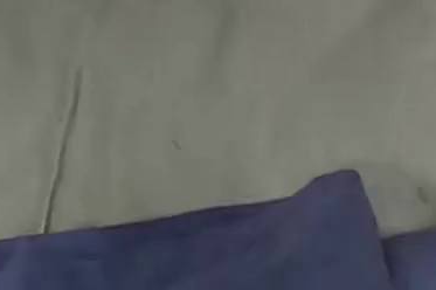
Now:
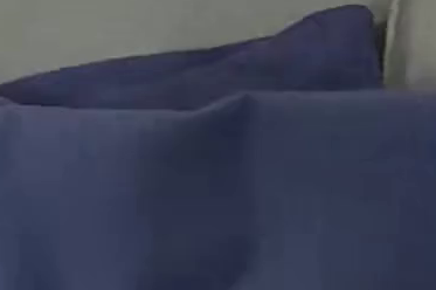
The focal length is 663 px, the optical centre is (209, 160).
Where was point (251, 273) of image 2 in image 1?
out of view
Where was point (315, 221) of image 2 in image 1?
out of view
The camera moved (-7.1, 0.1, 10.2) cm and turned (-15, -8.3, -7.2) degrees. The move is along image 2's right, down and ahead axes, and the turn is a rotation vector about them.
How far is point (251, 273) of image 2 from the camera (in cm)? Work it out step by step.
Same point in image 1: out of view, so can't triangulate
Depth by eye ≈ 12.3 cm
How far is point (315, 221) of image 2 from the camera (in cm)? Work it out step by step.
Same point in image 1: out of view, so can't triangulate
Depth by eye ≈ 12.1 cm
